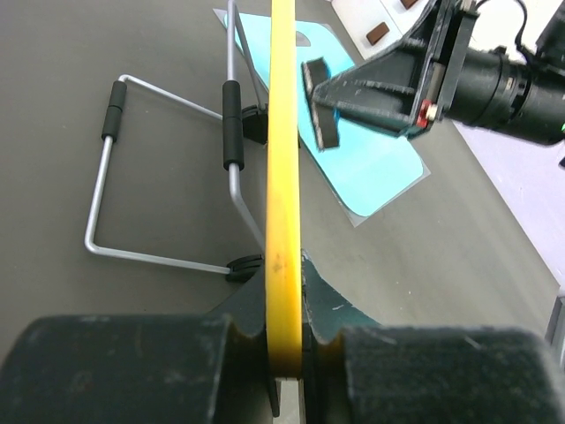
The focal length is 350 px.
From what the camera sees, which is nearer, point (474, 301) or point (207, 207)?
point (207, 207)

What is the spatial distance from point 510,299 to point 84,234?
59.7cm

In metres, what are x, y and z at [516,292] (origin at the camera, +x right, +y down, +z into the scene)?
(0.380, 0.133, 0.566)

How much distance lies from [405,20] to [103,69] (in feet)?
1.639

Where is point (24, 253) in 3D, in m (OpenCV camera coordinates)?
(-0.145, 0.022, 0.188)

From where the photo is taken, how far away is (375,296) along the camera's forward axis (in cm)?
34.9

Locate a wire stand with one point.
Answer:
(159, 257)

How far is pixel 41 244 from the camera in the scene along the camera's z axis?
7.66 inches

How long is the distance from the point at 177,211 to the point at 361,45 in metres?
0.532

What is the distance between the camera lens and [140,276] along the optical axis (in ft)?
0.722

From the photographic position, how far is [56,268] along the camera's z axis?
194mm

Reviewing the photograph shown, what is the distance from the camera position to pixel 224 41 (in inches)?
15.48

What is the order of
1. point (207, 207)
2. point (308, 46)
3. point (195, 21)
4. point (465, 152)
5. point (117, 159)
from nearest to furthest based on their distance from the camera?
point (117, 159), point (207, 207), point (195, 21), point (308, 46), point (465, 152)

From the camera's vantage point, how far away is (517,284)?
0.587m

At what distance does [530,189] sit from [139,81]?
791mm

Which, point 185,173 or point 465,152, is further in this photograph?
point 465,152

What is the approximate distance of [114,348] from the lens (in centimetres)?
3.2

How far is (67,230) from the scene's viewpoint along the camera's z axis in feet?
0.677
